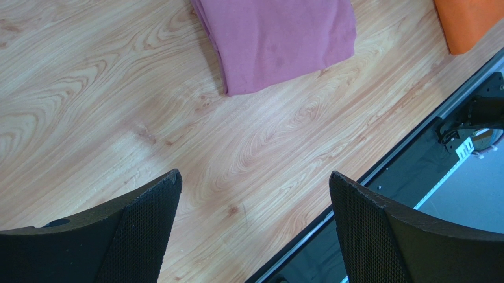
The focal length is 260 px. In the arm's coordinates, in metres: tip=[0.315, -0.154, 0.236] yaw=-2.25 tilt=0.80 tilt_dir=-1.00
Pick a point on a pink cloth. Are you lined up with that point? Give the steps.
Pink cloth: at (280, 38)
Spot straight below the gripper: (206, 137)
Gap right in the image ≈ 0.110 m
Gap up in the image ≈ 0.145 m
Image right, in the arm's axes = (cos(yaw), sin(yaw)) = (cos(-2.25), sin(-2.25)) = (-0.628, -0.778)
Image up, in the arm's axes = (-sin(yaw), cos(yaw)) = (0.778, -0.628)
Move = gap right × image right + gap up × image up = 0.110 × (-0.628, -0.778) + 0.145 × (0.778, -0.628) = (0.044, -0.177) m
New position = tip + move = (0.315, -0.154) + (0.044, -0.177) = (0.359, -0.331) m
Length of the move = √(0.044² + (-0.177)²) = 0.182 m
Lined up (within 0.02 m)? 0.182 ≥ 0.02, so no
